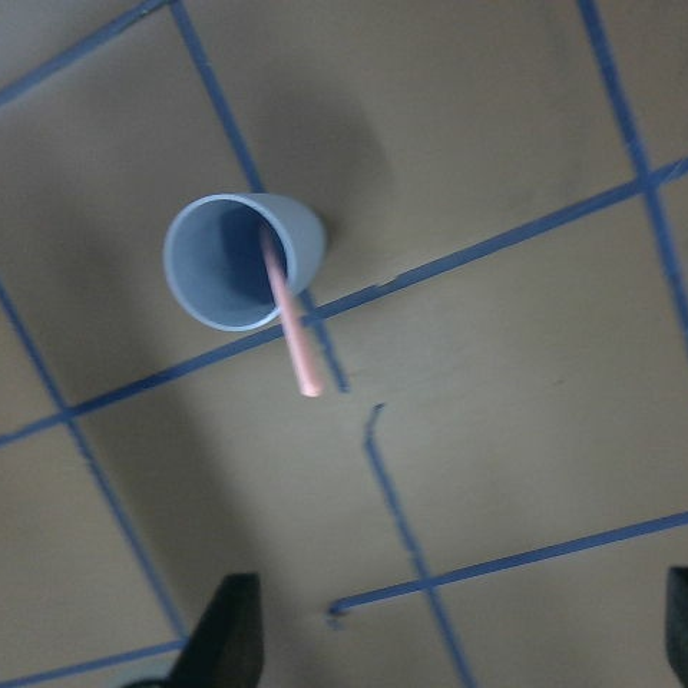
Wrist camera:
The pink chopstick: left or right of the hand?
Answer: Left.
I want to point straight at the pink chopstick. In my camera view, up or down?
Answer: Should be up.
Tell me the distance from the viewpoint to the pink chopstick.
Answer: The pink chopstick sits about 35.0 centimetres away.
